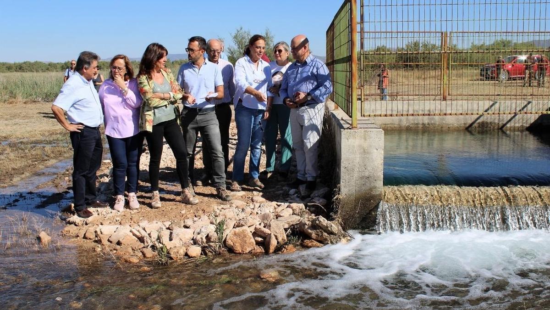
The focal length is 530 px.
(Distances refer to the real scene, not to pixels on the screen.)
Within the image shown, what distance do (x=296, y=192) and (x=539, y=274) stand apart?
2.93m

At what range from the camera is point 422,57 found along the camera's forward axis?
10.0 m

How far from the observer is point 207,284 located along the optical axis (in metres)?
4.68

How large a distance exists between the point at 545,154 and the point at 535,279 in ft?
17.0

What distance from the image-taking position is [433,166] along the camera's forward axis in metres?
8.51

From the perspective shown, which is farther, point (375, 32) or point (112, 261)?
point (375, 32)

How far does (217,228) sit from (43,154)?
22.6ft

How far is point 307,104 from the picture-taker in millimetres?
6340

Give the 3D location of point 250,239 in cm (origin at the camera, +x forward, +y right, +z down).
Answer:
(550, -26, 88)

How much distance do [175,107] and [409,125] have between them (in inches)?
304

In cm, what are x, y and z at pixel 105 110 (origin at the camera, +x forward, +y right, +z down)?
(610, -195, -51)

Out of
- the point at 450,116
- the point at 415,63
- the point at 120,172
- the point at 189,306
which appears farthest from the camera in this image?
the point at 450,116

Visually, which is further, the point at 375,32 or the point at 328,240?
the point at 375,32

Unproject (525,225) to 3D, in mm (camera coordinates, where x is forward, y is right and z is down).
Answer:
(6250, 2965, 834)

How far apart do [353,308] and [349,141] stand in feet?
7.05

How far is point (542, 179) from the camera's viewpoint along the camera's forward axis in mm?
7590

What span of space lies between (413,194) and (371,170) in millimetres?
749

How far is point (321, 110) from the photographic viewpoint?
6.43 meters

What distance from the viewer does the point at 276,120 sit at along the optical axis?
716 centimetres

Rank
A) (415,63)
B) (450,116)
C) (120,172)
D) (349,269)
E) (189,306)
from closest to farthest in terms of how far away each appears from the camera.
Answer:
(189,306) < (349,269) < (120,172) < (415,63) < (450,116)

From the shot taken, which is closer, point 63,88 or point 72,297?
point 72,297

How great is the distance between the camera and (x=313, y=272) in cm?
499

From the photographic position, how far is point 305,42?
632 cm
